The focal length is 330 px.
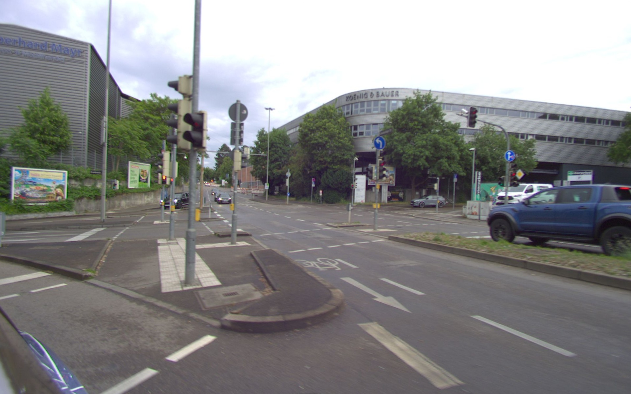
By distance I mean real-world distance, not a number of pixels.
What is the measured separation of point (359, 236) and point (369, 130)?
134ft

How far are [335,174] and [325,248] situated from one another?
37.9 m

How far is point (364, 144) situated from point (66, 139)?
122 ft

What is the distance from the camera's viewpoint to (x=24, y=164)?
93.2 feet

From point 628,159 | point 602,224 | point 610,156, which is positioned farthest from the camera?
point 610,156

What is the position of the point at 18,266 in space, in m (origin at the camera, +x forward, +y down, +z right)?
(7.47, 1.56, -6.66)

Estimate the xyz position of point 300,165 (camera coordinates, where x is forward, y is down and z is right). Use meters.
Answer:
(55.56, -5.01, -1.72)

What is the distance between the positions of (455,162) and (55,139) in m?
43.9

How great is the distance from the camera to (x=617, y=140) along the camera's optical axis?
47755 mm

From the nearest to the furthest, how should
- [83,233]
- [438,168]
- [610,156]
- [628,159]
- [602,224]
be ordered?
[602,224], [83,233], [438,168], [628,159], [610,156]

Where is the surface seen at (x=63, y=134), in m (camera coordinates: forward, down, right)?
(30.63, -5.63, -23.05)

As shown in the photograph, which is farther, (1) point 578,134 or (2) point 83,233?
(1) point 578,134

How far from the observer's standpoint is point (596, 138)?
55.9 meters

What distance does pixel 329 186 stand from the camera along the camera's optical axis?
47.5 metres

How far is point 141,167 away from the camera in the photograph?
123 ft

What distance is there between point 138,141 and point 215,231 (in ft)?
85.4

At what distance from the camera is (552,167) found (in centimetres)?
5658

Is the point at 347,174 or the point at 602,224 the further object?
the point at 347,174

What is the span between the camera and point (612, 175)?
56041 mm

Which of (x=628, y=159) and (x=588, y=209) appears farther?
(x=628, y=159)

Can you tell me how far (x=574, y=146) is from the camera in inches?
2156

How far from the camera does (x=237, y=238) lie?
1015cm

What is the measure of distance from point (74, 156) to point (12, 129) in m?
5.70
